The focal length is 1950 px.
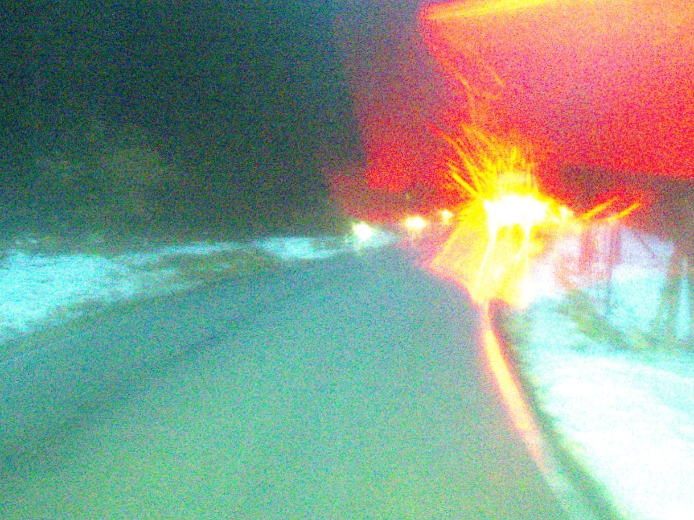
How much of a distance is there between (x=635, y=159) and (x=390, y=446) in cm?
1276

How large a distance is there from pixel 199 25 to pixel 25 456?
64.6 metres

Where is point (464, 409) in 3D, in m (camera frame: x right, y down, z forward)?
(0.90, 1.14, 14.91)

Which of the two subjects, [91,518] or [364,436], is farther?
[364,436]

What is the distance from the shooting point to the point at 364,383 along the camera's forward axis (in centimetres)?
1727

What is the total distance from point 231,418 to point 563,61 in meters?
11.3

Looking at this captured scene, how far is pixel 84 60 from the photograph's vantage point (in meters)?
71.0

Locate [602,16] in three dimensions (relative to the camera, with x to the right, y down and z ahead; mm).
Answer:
(3302, -3123, 25256)

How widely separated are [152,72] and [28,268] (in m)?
38.0

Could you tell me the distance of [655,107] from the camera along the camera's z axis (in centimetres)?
2461

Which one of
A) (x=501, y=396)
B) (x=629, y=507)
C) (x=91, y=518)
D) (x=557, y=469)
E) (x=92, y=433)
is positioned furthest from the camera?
(x=501, y=396)

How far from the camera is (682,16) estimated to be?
25305 millimetres

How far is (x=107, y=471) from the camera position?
37.5 feet

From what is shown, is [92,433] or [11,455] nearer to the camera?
[11,455]

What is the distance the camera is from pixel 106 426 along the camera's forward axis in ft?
45.2

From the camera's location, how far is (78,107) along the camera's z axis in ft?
213

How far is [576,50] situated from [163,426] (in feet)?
42.6

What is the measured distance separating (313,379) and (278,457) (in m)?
5.63

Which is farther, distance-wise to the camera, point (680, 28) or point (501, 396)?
point (680, 28)

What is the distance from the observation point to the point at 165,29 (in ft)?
251

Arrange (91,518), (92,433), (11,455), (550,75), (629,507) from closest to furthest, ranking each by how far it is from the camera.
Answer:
1. (91,518)
2. (629,507)
3. (11,455)
4. (92,433)
5. (550,75)

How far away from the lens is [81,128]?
65463 mm

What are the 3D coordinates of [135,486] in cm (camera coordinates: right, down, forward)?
(-117, 125, 1080)
